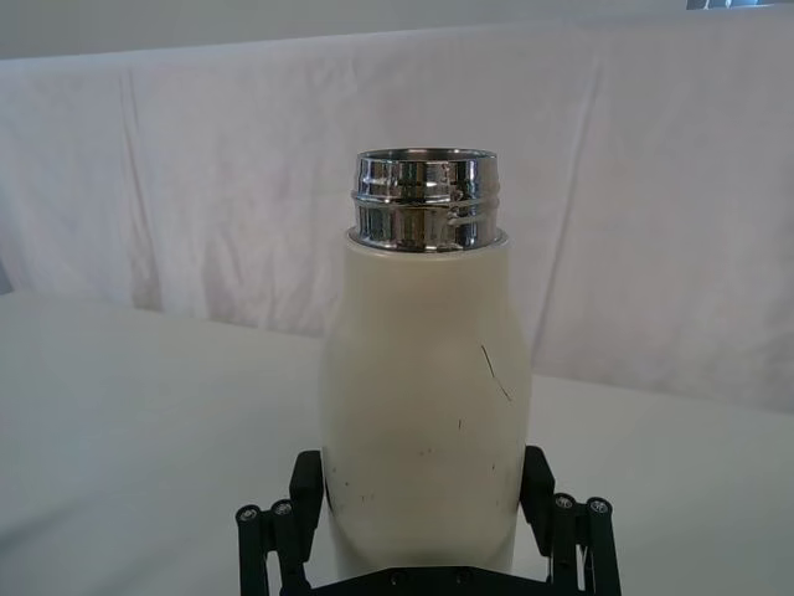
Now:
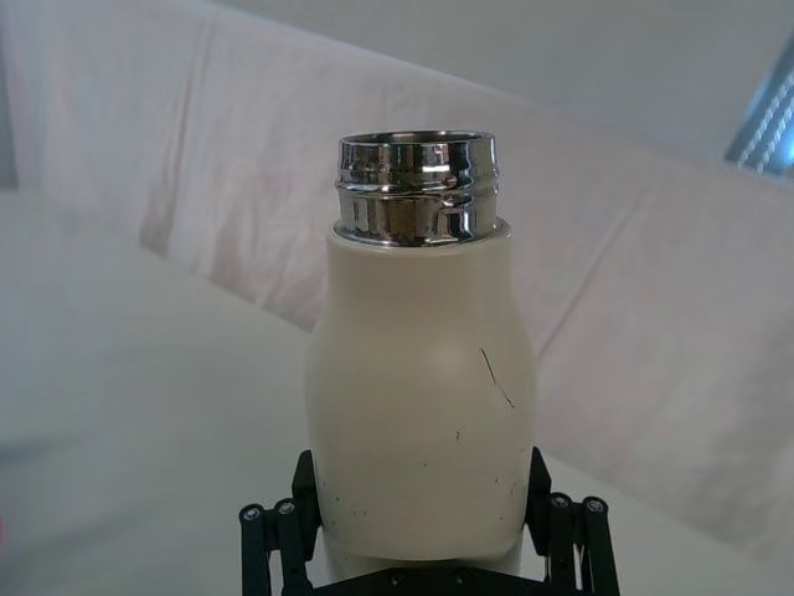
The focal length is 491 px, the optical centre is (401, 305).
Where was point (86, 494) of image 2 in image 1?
[98, 555]
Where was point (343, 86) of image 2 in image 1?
[268, 83]
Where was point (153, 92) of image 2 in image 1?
[99, 156]
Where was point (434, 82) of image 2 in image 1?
[354, 45]
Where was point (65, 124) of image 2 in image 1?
[33, 217]
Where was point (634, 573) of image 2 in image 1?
[716, 478]
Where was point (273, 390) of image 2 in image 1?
[283, 402]
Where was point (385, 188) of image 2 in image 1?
moved
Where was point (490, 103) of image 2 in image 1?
[415, 44]
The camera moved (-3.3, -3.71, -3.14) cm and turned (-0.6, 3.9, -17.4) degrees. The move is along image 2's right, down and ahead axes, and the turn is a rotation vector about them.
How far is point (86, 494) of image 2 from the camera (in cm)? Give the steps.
In image 1: (98, 555)
Lens distortion: small
Without the rotation = (98, 555) rotated by (0.6, -3.9, 17.4) degrees = (-13, 449)
Parallax in x = -13 - 86 = -99 px
Pixels from centre = -13 - 401 = -414 px
Depth = (focal length * move right - pixels from centre * move ahead) / parallax = (491 * (-3.3) - (-414) * (-3.14)) / (-99) = (-1620.3 - 1299.96) / (-99) = -2920.26 / (-99) = 29.5 cm
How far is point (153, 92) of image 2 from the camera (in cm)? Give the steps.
In image 1: (99, 156)
Lens distortion: small
Without the rotation = (99, 156) rotated by (0.6, -3.9, 17.4) degrees = (113, 51)
Parallax in y = 51 - 92 = -41 px
Pixels from centre = 51 - 305 = -254 px
Depth = (focal length * move down - pixels from centre * move ahead) / parallax = (491 * (-3.71) - (-254) * (-3.14)) / (-41) = (-1821.61 - 797.56) / (-41) = -2619.17 / (-41) = 63.9 cm
